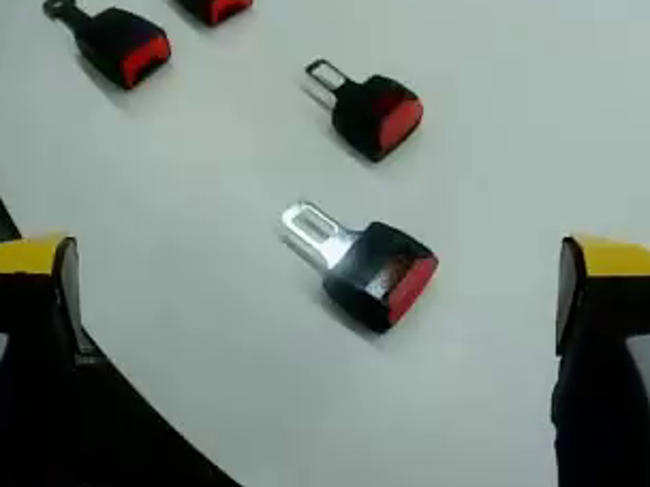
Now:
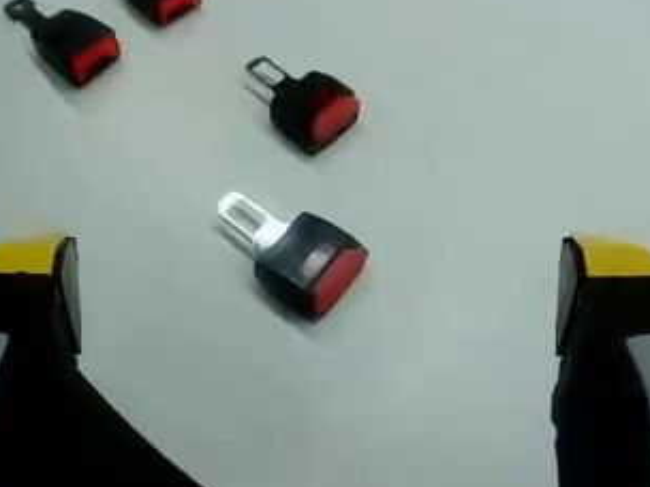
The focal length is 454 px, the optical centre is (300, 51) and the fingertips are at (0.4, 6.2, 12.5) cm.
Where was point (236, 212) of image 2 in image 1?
[301, 222]
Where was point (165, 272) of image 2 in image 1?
[233, 288]
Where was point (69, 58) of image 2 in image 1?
[117, 59]
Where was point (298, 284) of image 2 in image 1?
[374, 295]
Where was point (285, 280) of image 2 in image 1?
[359, 292]
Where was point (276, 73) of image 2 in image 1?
[337, 76]
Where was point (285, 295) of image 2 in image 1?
[354, 307]
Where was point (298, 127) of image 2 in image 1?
[362, 132]
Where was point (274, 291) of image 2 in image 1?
[343, 303]
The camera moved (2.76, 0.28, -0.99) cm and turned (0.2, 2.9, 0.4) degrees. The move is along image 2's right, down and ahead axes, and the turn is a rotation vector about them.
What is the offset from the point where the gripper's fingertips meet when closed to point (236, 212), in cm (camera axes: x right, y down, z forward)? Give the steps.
Match in image 1: (301, 222)
Lens distortion: too large to triangulate
Estimated depth ≈ 26.9 cm
Right of the camera ≈ -4.0 cm
Down from the camera ≈ 10.1 cm
Offset = (right, down, depth) − fingertips = (-4.0, 10.1, 26.9) − (0.4, 6.2, 12.5) = (-4.4, 3.9, 14.4) cm
Between the fingers? no
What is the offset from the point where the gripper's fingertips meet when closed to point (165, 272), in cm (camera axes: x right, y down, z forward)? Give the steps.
Match in image 1: (233, 288)
Lens distortion: too large to triangulate
Estimated depth ≈ 23.3 cm
Right of the camera ≈ -7.9 cm
Down from the camera ≈ 12.8 cm
Offset = (right, down, depth) − fingertips = (-7.9, 12.8, 23.3) − (0.4, 6.2, 12.5) = (-8.3, 6.6, 10.8) cm
Between the fingers? no
